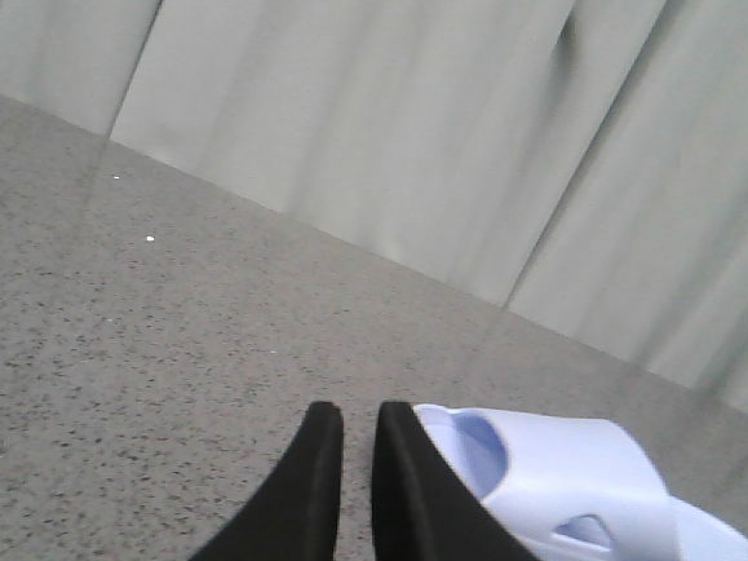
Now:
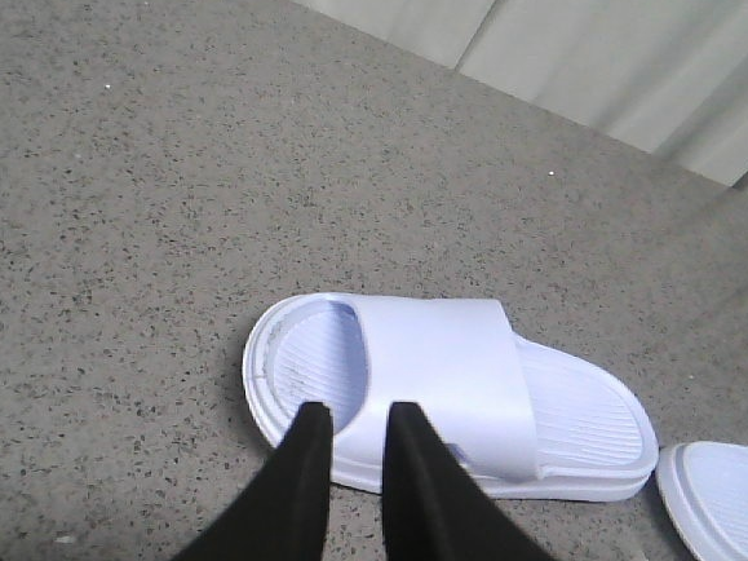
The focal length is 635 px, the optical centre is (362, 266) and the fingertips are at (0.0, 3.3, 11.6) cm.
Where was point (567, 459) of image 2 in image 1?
out of view
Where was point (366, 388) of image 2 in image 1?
[506, 464]
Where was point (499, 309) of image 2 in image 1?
[623, 434]
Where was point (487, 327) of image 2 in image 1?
[615, 444]
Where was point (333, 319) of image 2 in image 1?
[455, 434]
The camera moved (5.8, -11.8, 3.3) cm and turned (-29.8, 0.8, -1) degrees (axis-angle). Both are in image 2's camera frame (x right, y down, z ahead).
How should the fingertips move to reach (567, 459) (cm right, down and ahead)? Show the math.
In image 1: out of view, so can't triangulate
Estimated depth ~ 31.0 cm
Right of the camera ~ 9.9 cm
Down from the camera ~ 9.3 cm
Offset = (right, down, depth) - fingertips = (9.9, 9.3, 31.0) - (0.0, 3.3, 11.6) = (9.9, 6.0, 19.4) cm
If I closed now, would that point be between the fingertips? no
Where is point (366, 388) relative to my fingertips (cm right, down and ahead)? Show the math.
In image 1: (506, 464)
Lens distortion: small
With the camera's turn undone = (506, 464) rotated by (29.8, -0.8, 1) degrees = (493, 128)
Disparity in y = 128 - 388 = -260 px
Pixels from centre = 128 - 266 = -138 px
Depth = (focal length * move down - pixels from centre * move ahead) / disparity = (635 * (-11.8) - (-138) * 3.3) / (-260) = (-7493 - (-455.4)) / (-260) = -7037.6 / (-260) = 27.1 cm
Right of the camera = (x - centre x) * depth / focal length = (366 - 362) * 27.1 / 635 = 0.2 cm
Down from the camera = (y - centre y) * depth / focal length = (388 - 266) * 27.1 / 635 = 5.2 cm
Offset = (right, down, depth) - fingertips = (0.2, 5.2, 27.1) - (0.0, 3.3, 11.6) = (0.2, 1.9, 15.5) cm
If I closed now, would that point be between the fingertips? no
